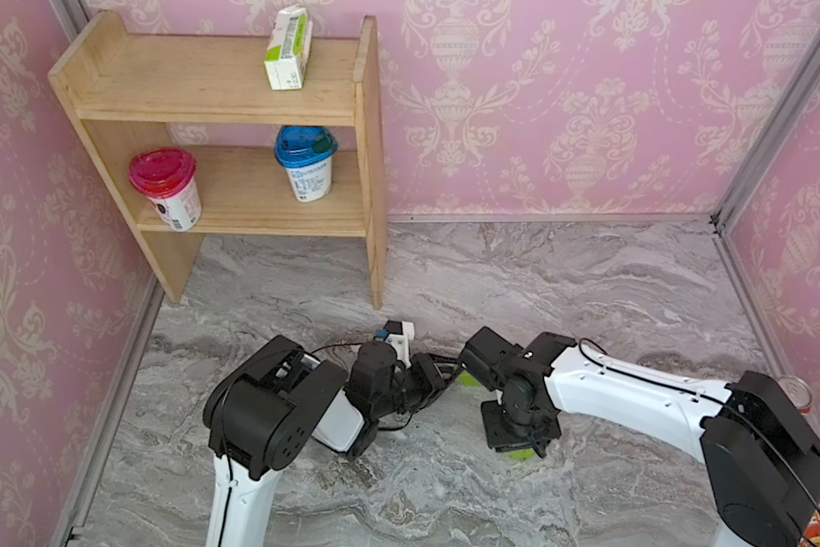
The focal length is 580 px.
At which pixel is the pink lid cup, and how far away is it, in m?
(167, 175), 0.842 m
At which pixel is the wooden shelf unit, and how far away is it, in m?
(189, 136), 1.106 m
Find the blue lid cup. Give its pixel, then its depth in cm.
(305, 151), 88.9 cm
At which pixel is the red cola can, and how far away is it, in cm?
(799, 394), 84.5 cm
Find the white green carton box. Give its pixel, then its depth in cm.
(285, 56), 76.5 cm
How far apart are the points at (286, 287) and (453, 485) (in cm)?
49.5
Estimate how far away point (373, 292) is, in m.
1.041
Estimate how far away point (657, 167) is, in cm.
116.7
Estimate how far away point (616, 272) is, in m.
1.144
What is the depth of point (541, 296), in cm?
110.5
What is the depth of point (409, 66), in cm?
99.0
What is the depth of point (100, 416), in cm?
100.0
